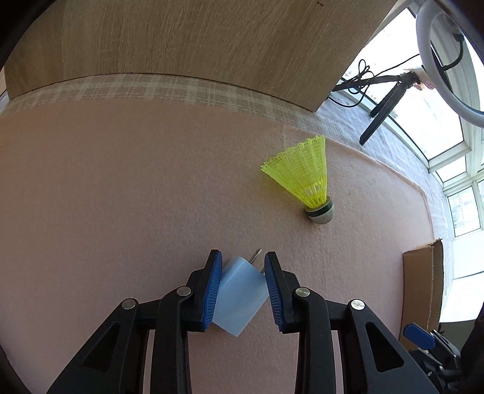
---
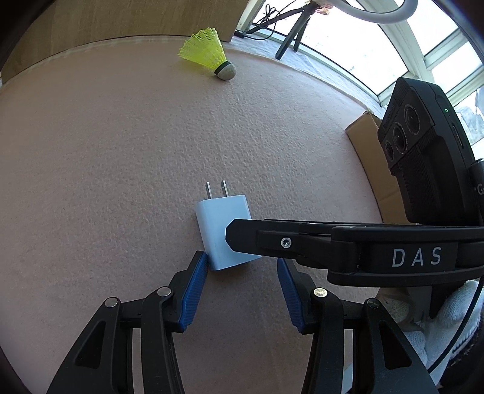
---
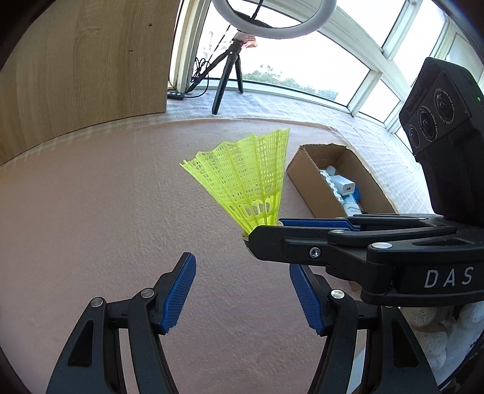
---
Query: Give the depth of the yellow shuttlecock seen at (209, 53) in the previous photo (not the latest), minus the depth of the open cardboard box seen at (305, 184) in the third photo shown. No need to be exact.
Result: -0.13 meters
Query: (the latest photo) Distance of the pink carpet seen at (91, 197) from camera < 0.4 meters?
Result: Yes
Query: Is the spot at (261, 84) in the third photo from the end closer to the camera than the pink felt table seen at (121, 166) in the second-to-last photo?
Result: No
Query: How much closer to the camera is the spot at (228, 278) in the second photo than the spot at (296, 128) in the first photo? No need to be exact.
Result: 0.07 meters
